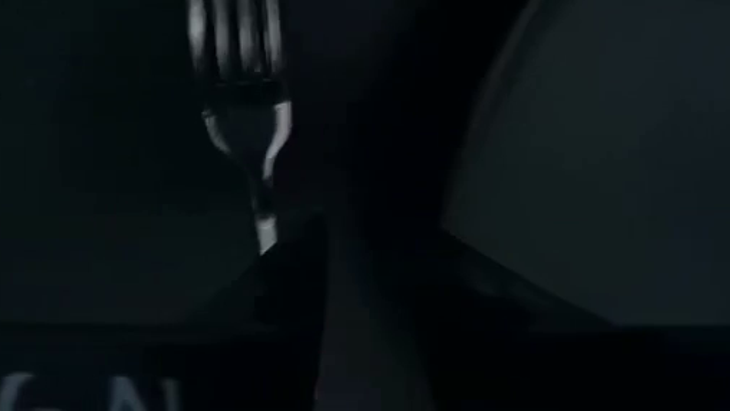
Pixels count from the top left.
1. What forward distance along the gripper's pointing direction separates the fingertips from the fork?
1.6 centimeters.
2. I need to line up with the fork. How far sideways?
Left: 3.1 centimeters.
